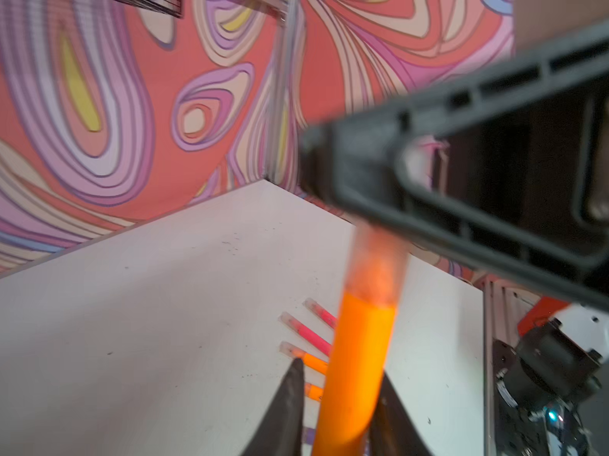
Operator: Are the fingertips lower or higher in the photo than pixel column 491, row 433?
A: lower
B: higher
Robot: B: higher
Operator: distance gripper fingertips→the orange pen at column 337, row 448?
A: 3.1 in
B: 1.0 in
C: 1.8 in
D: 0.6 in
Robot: B: 1.0 in
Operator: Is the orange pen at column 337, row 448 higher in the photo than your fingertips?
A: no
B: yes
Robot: A: no
